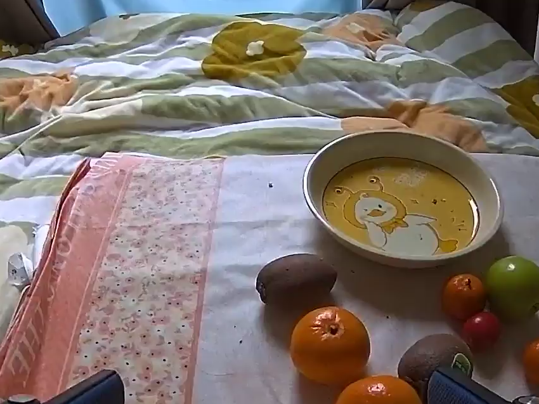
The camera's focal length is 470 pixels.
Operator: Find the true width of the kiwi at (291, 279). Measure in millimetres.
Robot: 42
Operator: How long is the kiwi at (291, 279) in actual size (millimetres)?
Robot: 64
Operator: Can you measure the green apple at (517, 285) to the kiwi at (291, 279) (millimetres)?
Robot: 184
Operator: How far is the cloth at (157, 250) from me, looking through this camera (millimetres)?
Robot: 450
